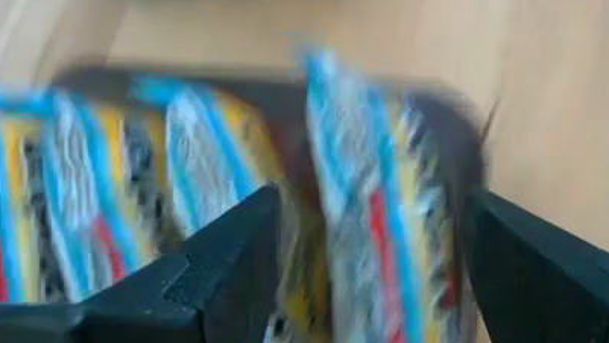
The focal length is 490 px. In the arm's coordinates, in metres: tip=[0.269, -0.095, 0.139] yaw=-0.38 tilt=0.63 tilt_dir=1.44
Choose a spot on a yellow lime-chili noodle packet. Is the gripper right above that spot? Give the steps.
Yellow lime-chili noodle packet: pixel (388, 182)
Going straight down, the gripper lands at: (395, 230)
Gap right in the image ≈ 0.002 m
Gap up in the image ≈ 0.012 m
Image right, in the arm's axes = (cos(yaw), sin(yaw)) = (cos(-0.38), sin(-0.38)) = (0.929, -0.371)
Image up, in the arm's axes = (-sin(yaw), cos(yaw)) = (0.371, 0.929)
Move = gap right · image right + gap up · image up = 0.002 · (0.929, -0.371) + 0.012 · (0.371, 0.929) = (0.006, 0.010) m
Target = tip + move = (0.269, -0.095) + (0.006, 0.010) = (0.275, -0.085) m
Distance to move = √(0.006² + 0.010²) = 0.012 m
Lined up (within 0.02 m)? 0.012 < 0.02, so yes
